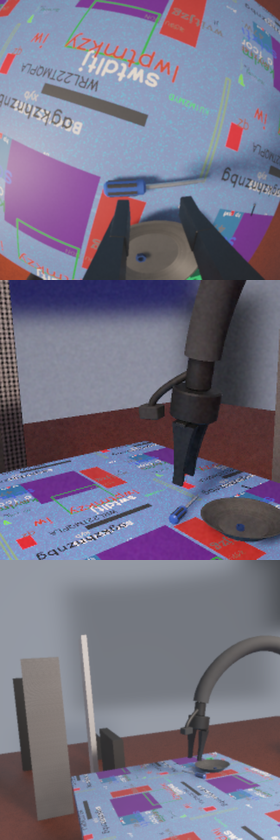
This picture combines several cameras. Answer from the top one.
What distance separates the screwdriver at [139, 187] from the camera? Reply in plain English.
16.4 centimeters or so.
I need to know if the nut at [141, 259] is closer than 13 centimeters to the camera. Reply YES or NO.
NO.
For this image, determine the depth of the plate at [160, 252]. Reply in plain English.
Its depth is about 18.1 centimeters.
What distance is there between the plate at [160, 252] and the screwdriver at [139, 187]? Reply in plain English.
About 11.3 centimeters.
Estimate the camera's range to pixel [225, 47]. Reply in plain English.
19.1 centimeters.
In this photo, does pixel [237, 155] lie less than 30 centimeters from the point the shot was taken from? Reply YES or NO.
YES.
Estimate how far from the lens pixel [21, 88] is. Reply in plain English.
Pixel [21, 88] sits about 17.0 centimeters away.
